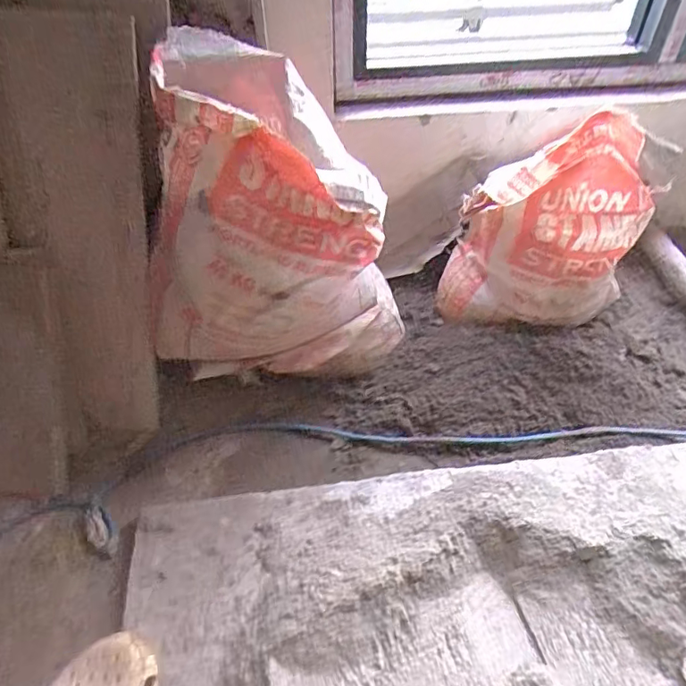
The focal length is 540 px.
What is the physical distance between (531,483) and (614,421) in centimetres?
20.1

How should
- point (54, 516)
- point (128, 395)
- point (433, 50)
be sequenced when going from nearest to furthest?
point (54, 516), point (128, 395), point (433, 50)

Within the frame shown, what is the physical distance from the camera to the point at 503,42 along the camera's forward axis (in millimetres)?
2141

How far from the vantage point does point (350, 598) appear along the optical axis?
60.4cm

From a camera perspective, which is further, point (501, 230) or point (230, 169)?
point (501, 230)

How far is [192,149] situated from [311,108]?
7.51 inches

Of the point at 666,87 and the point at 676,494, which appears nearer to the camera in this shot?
the point at 676,494

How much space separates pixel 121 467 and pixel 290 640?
0.39m

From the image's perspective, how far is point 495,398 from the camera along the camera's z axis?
84.1 centimetres

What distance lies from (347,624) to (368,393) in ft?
1.21

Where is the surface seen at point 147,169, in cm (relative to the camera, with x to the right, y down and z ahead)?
(-23.8, -21.2, 65.5)

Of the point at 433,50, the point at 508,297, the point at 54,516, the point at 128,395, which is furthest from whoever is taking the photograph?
the point at 433,50

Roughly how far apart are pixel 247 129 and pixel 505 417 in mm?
553

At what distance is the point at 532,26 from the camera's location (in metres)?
2.12

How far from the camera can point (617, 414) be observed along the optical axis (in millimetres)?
834

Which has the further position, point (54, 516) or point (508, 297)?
point (508, 297)

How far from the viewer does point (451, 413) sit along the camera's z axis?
836 mm

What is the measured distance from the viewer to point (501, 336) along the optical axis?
881mm

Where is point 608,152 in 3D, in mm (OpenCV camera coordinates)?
(366, -263, 740)

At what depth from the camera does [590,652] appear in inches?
23.48

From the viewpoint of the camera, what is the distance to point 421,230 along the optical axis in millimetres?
1065

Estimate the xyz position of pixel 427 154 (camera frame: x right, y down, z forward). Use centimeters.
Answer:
(15.0, -33.3, 95.3)

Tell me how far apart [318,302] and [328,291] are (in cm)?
2.2
